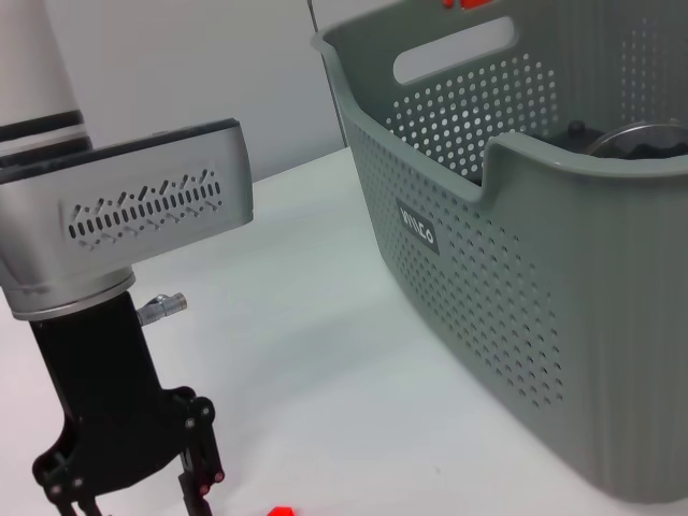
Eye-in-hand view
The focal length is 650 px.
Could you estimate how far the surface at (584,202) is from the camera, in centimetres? 23 cm
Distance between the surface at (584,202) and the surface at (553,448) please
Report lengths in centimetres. 17 cm
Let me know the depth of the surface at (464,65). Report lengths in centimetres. 55 cm
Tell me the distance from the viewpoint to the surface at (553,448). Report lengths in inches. 14 in
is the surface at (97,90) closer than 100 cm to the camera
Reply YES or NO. YES
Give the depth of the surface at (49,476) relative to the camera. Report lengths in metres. 0.28 m
